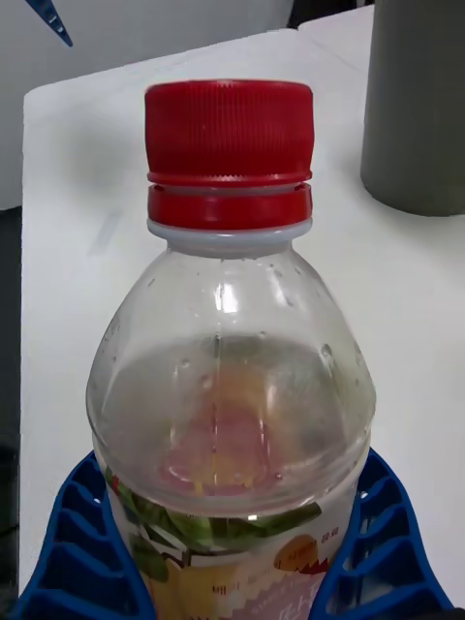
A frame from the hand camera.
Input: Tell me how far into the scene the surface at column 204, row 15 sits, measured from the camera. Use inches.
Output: about 56.8 in
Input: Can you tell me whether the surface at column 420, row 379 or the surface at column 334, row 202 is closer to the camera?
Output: the surface at column 420, row 379
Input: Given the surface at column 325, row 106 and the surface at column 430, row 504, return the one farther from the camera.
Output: the surface at column 325, row 106
